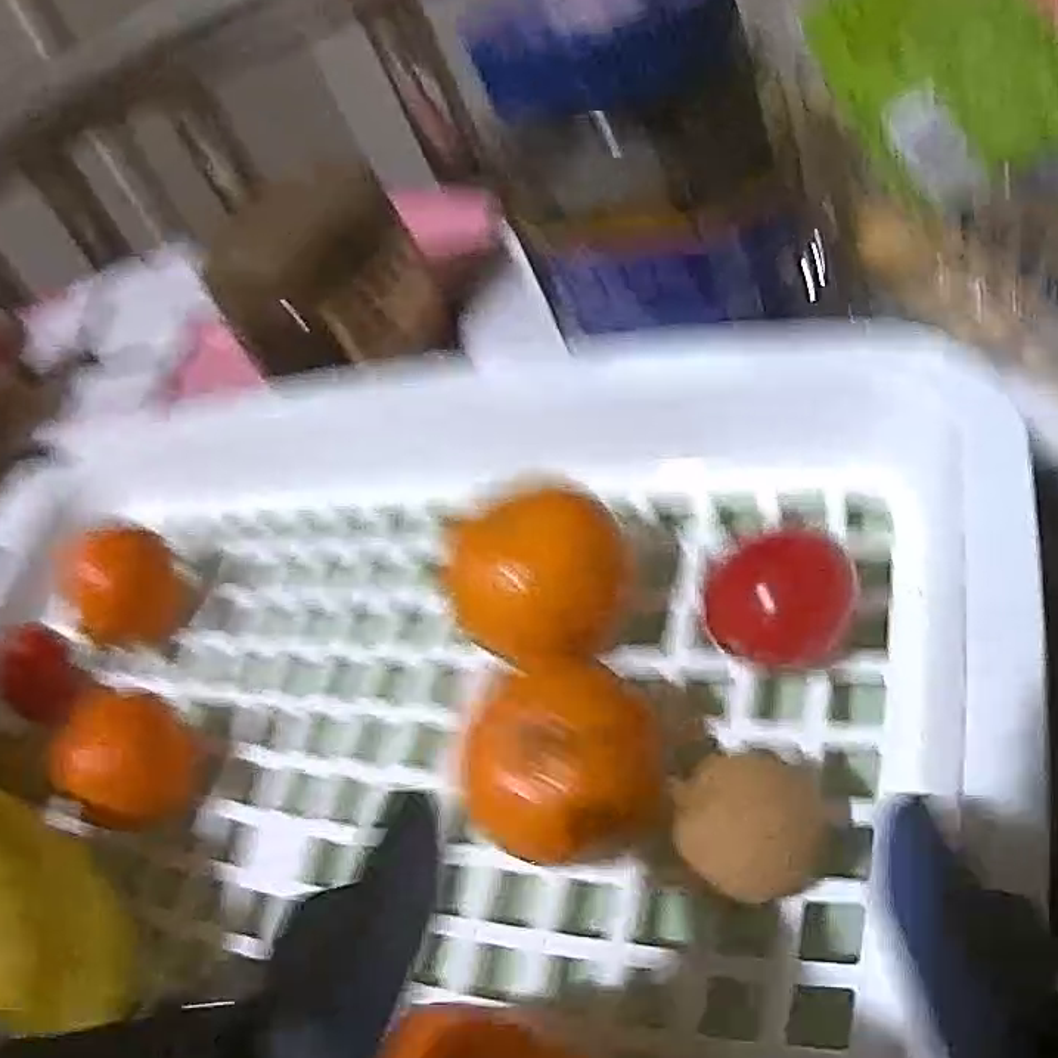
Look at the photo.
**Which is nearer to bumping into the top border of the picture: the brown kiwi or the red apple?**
The red apple.

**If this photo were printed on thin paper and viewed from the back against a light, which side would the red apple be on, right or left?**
Left.

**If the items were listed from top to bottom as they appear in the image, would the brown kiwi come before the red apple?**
No.

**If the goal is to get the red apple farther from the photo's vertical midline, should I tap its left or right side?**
Left.

